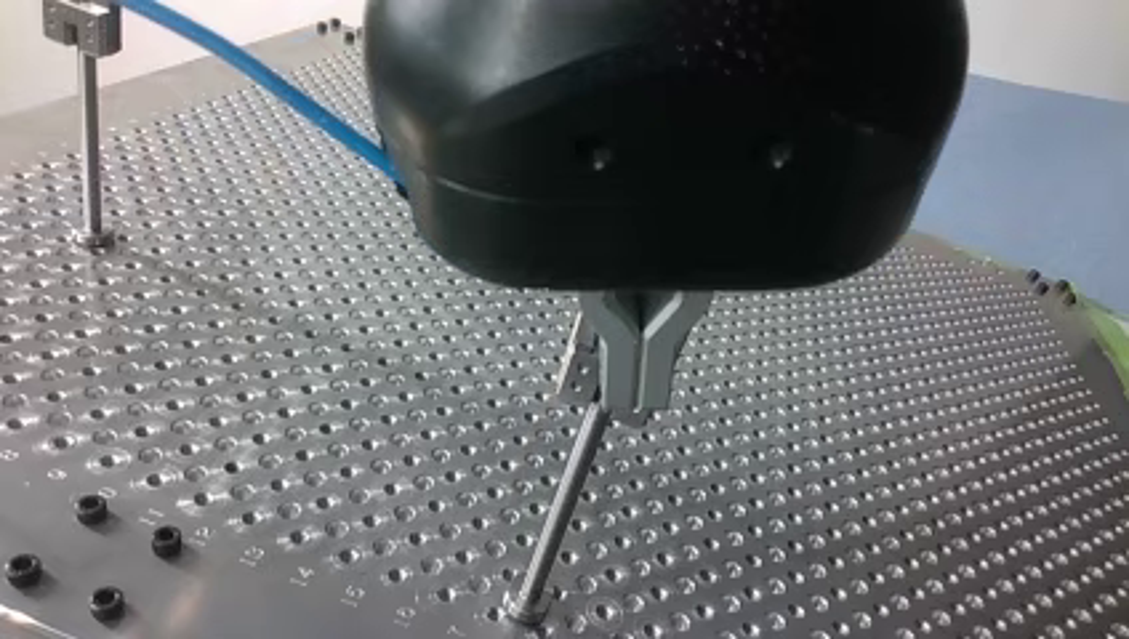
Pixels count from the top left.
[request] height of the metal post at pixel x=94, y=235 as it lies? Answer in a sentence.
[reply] The metal post at pixel x=94, y=235 stands 9.7 centimetres high.
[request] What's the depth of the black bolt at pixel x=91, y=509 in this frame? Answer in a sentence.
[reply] The image puts the black bolt at pixel x=91, y=509 at a depth of 28.8 centimetres.
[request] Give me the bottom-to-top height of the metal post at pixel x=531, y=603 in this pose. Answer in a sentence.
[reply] As it sits, the metal post at pixel x=531, y=603 is 10.0 centimetres tall.
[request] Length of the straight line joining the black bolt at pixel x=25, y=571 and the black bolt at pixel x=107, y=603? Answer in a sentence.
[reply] The black bolt at pixel x=25, y=571 and the black bolt at pixel x=107, y=603 sit about 2.9 centimetres from each other.
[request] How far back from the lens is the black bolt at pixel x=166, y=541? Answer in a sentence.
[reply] Measured from the camera, the black bolt at pixel x=166, y=541 is 28.5 centimetres away.
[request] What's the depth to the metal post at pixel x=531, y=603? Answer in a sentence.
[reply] From the viewpoint of this photo, the metal post at pixel x=531, y=603 is 30.6 centimetres away.
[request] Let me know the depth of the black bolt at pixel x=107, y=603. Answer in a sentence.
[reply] Measured from the camera, the black bolt at pixel x=107, y=603 is 26.7 centimetres away.
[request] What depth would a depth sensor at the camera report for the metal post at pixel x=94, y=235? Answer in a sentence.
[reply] In this image, the depth of the metal post at pixel x=94, y=235 is roughly 42.6 centimetres.
